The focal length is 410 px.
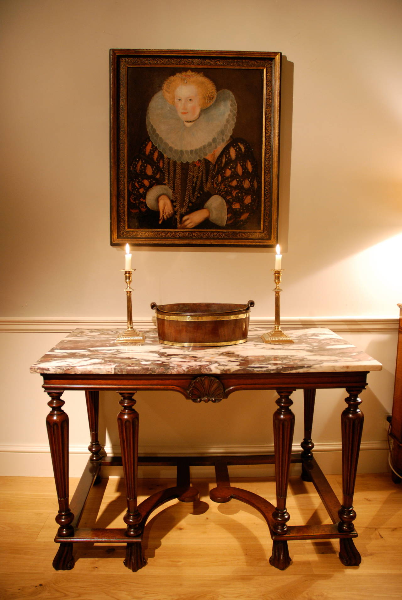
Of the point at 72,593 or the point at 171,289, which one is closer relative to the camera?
the point at 72,593

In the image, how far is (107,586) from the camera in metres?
1.54

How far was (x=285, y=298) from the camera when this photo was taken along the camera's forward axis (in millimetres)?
2209

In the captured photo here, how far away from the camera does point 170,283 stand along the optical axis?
2.17 meters

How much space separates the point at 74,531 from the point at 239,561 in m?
0.67

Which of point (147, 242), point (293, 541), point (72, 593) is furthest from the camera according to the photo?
point (147, 242)

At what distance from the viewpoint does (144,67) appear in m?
2.03

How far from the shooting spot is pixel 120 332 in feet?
6.40

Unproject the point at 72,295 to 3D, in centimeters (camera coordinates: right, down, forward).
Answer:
(-68, -3, 218)

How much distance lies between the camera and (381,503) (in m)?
2.03

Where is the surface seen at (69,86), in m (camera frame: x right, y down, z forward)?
(-0.65, -1.07, 2.06)

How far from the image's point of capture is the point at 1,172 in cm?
212

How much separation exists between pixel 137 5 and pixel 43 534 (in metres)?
2.51

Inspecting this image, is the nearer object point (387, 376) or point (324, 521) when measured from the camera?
point (324, 521)

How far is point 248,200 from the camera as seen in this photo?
2109mm

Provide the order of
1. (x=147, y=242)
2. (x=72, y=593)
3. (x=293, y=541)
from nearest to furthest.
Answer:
(x=72, y=593), (x=293, y=541), (x=147, y=242)

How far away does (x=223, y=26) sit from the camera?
204cm

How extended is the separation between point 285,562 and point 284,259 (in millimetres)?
1364

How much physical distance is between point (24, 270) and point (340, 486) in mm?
2007

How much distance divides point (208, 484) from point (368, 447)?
91 centimetres

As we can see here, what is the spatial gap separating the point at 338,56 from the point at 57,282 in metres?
1.83

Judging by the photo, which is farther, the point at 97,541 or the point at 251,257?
the point at 251,257

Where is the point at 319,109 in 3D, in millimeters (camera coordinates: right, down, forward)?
(603, -971, 2107)
